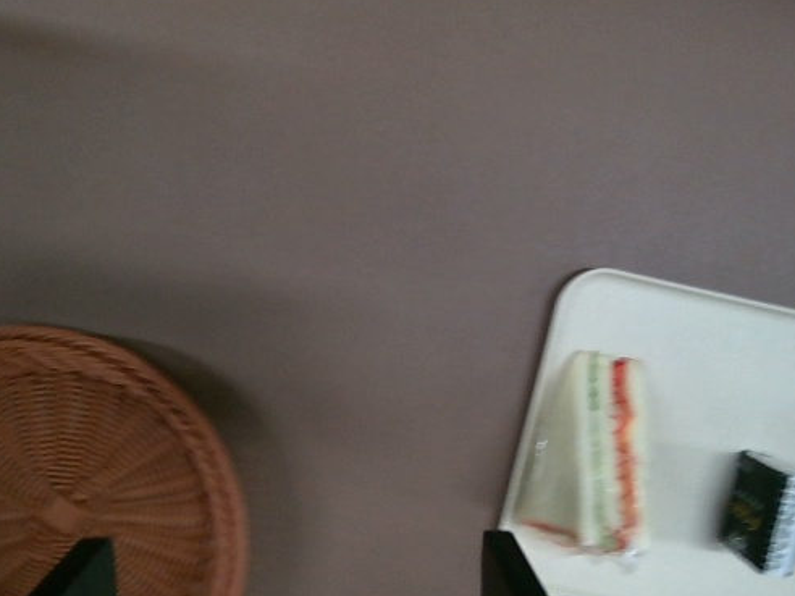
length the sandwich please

approx. 14.5 centimetres

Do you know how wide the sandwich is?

approx. 7.8 centimetres

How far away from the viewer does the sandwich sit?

approx. 45.7 centimetres

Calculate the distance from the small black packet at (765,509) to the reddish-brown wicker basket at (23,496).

approx. 54.0 centimetres

